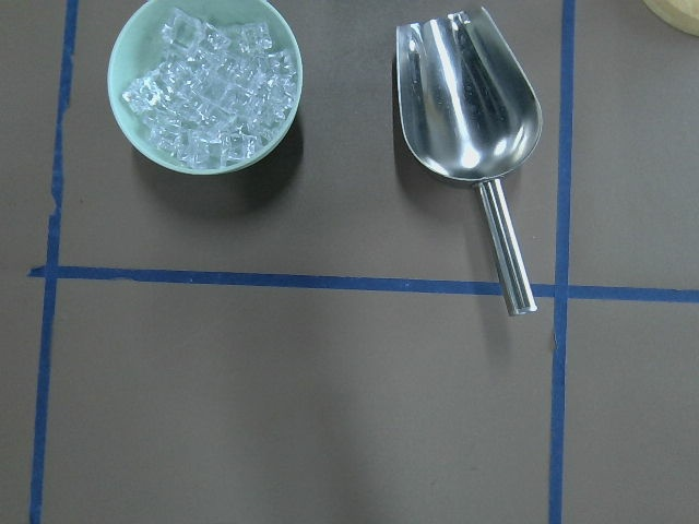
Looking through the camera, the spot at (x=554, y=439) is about 38.5 cm away.
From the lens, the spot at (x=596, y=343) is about 38.7 cm away.
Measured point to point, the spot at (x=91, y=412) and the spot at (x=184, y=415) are 7.4 cm apart.
